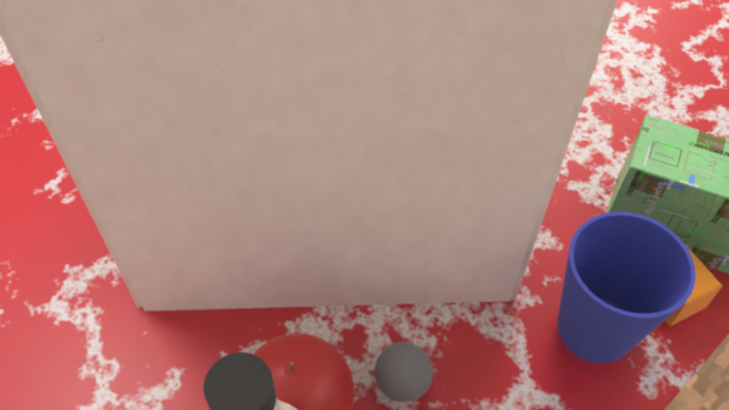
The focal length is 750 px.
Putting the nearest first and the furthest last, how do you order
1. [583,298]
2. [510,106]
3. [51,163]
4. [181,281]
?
[510,106]
[583,298]
[181,281]
[51,163]

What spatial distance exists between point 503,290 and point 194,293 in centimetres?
24.3

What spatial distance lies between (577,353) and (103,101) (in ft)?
1.279

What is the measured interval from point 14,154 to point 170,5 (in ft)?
1.364

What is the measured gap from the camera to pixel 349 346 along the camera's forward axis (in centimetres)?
58.9

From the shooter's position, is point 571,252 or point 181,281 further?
point 181,281

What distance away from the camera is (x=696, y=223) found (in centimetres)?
59.8

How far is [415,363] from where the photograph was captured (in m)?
0.536

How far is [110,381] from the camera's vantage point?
22.48 inches

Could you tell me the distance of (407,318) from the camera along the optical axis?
23.75 inches

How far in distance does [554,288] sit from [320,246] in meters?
0.208

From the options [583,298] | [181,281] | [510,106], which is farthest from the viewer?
[181,281]

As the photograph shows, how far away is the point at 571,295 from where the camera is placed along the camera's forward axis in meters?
0.532

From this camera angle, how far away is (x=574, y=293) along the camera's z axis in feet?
1.722

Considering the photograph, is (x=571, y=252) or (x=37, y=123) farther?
(x=37, y=123)

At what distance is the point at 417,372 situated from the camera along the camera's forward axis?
53.5cm

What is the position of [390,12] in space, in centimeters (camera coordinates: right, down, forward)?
(1.3, -9.4, 36.9)

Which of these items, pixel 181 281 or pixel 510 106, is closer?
pixel 510 106

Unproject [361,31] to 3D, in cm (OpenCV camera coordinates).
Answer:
(-0.1, -8.7, 37.8)

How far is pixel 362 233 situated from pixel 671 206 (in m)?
0.255

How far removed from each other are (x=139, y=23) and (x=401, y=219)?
0.723 ft

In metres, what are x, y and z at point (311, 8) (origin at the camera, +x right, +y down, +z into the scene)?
(-0.026, -0.095, 0.366)

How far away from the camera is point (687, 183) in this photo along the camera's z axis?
0.573 m
